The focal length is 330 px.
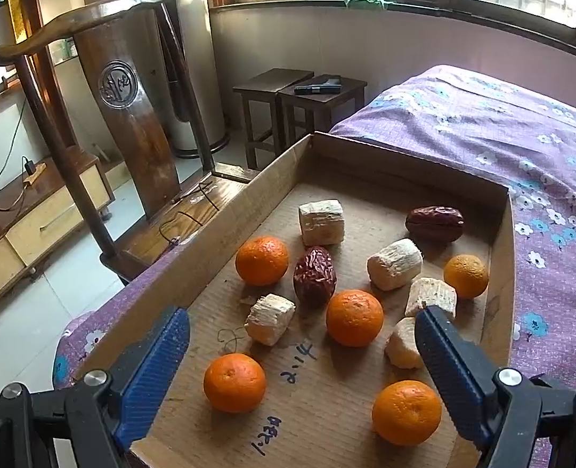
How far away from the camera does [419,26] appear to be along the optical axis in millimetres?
1115

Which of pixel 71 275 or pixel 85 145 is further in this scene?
pixel 85 145

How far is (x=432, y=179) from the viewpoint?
27.8 cm

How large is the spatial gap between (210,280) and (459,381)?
0.635 ft

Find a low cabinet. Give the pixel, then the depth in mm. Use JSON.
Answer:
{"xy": [38, 212], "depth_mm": 1173}

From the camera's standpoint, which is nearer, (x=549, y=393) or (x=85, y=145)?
(x=549, y=393)

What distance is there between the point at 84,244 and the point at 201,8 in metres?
1.39

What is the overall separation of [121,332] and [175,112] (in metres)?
1.85

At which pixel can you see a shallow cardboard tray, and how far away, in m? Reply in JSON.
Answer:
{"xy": [500, 287], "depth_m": 0.196}

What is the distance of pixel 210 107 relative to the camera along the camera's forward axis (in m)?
1.83

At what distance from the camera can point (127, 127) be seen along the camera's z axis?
2.012 feet

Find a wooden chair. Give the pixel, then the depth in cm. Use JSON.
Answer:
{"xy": [118, 95], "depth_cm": 58.1}

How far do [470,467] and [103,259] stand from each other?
0.75m

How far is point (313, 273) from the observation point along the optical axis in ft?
0.67

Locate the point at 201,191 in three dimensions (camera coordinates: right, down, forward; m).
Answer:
(-0.219, -0.107, 0.804)

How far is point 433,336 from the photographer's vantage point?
95 mm

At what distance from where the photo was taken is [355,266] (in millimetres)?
239

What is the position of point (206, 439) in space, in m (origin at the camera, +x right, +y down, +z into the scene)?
(-0.046, 0.115, 0.153)

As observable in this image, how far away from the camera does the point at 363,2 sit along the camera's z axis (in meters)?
1.15

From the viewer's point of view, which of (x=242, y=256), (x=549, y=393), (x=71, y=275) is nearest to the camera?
(x=549, y=393)
